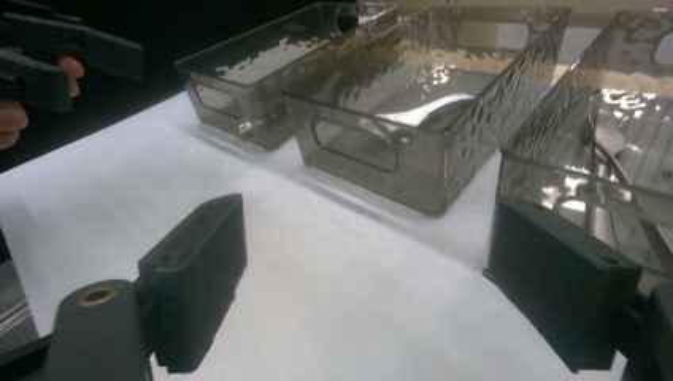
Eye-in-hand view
<question>Ranking the point at (470,275) and the point at (432,54) by distance from the camera, which comes out farther? Tell me briefly.</question>
<answer>the point at (432,54)</answer>
<question>The point at (537,245) or the point at (494,42): which one is farther away from the camera? Tell me briefly.</question>
<answer>Farther: the point at (494,42)</answer>
<question>Please compare the point at (626,43) and the point at (523,38) and say which is nearer to the camera. Tell me briefly.</question>
<answer>The point at (626,43) is in front.</answer>
<question>Straight-line distance, the point at (537,245) to the point at (494,42)? In cm, please. Tell me briefly.</question>
<answer>Somewhere around 40 centimetres.</answer>
<question>What's the camera depth reading for the point at (124,84)? In cm, please. Tell me briefly.</question>
<answer>Close to 54 centimetres.</answer>
<question>Please give distance of the point at (470,275) from the point at (124,84). In cm, please. Tell me briefly.</question>
<answer>Around 57 centimetres, point to point.</answer>
